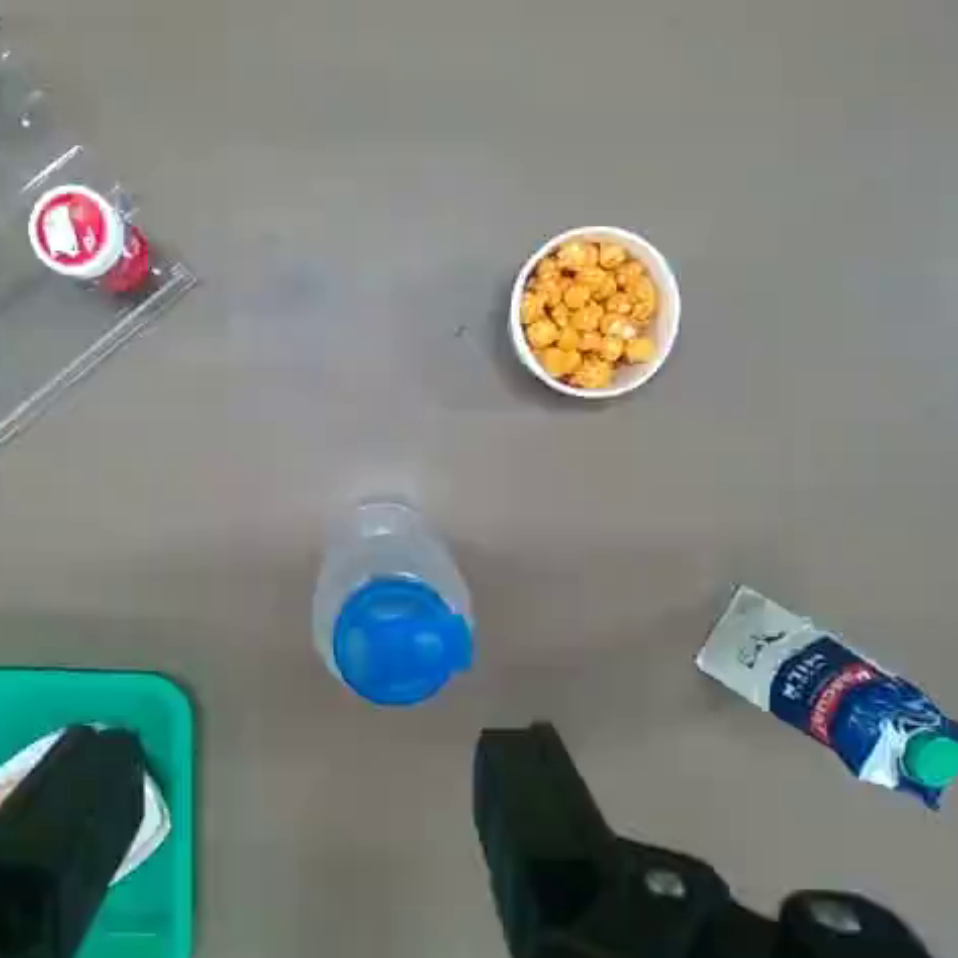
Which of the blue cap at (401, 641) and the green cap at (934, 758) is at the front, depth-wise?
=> the blue cap
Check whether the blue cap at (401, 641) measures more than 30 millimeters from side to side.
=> yes
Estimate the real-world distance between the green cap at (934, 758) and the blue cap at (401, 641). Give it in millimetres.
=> approximately 321 millimeters
